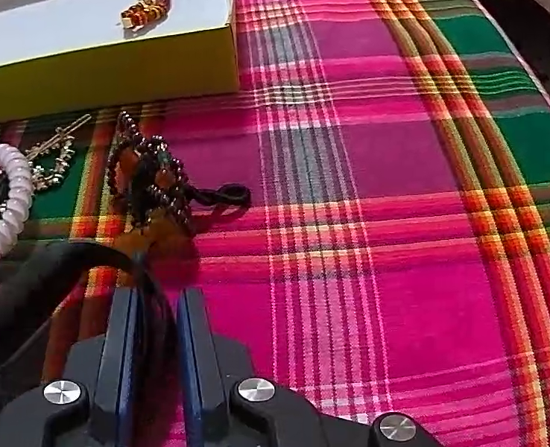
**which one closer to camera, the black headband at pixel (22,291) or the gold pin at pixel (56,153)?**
the black headband

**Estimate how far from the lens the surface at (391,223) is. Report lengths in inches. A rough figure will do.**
around 6 in

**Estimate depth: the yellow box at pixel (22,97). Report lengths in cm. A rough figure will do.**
around 18 cm

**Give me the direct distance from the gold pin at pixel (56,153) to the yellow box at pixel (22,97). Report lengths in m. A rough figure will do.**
around 0.03 m

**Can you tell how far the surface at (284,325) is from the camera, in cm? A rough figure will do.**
around 13 cm

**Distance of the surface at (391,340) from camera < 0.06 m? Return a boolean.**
false

